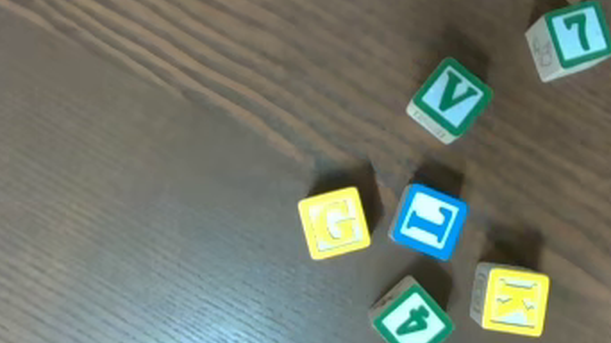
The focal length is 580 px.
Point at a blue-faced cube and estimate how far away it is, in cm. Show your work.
Location: (429, 218)
Endpoints: (398, 209), (458, 233)
Apparent size = sqrt((458 - 398)**2 + (233 - 209)**2) = 65 px
True size ~ 3.1 cm
Distance from the camera = focal length * true size / apparent size = 580 * 3.1 / 65 = 27.7 cm
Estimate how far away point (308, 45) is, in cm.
31.8
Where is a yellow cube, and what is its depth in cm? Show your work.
Location: (334, 222)
Endpoints: (326, 193), (342, 253)
Apparent size = sqrt((342 - 326)**2 + (253 - 193)**2) = 62 px
True size ~ 3.0 cm
Distance from the camera = focal length * true size / apparent size = 580 * 3.0 / 62 = 28.1 cm
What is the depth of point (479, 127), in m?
0.317
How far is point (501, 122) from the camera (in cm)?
31.8
